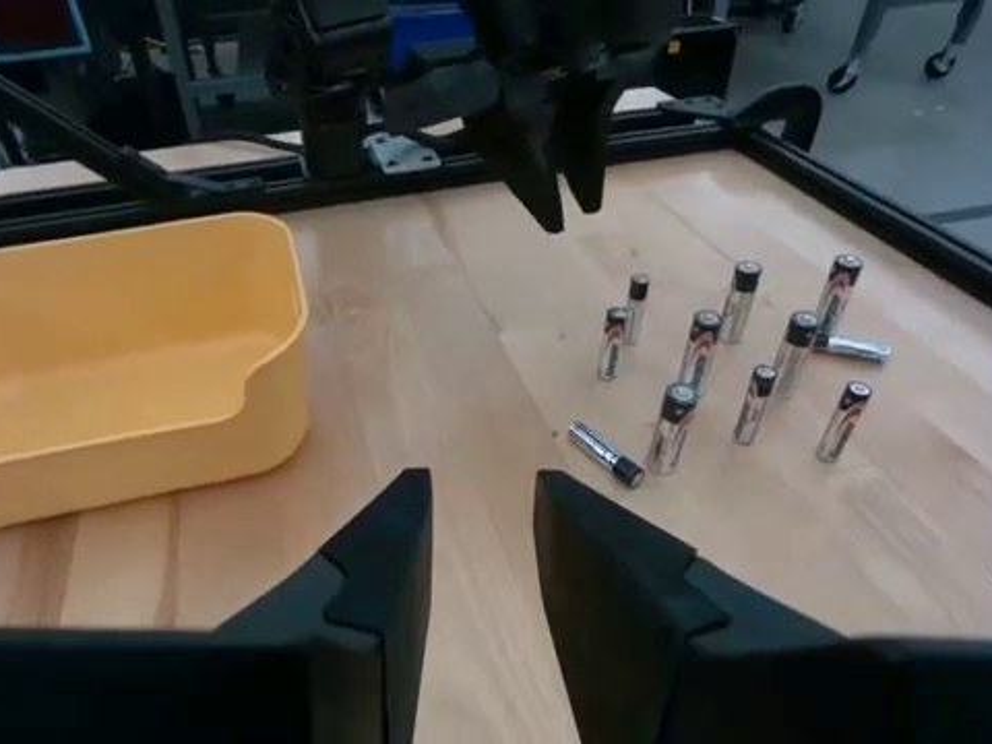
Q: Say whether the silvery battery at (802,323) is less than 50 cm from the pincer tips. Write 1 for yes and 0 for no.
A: 1
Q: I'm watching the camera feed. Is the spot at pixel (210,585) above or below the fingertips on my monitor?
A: below
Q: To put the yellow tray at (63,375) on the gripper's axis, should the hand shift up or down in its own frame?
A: down
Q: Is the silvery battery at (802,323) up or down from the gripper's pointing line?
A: down
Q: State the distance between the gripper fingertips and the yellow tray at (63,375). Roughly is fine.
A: 37 cm
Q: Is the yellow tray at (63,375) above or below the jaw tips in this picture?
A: above
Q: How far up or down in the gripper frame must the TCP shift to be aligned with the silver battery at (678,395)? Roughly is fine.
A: 6 cm down
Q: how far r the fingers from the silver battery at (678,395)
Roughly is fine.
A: 21 cm
